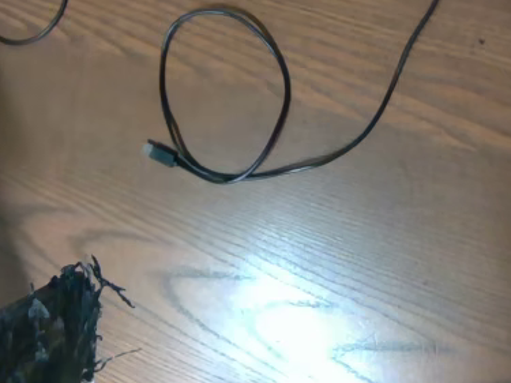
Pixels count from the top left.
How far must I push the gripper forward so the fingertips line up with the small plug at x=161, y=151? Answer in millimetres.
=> 348 millimetres
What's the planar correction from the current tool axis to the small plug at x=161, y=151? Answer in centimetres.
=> 15.5 centimetres left and 12.6 centimetres down
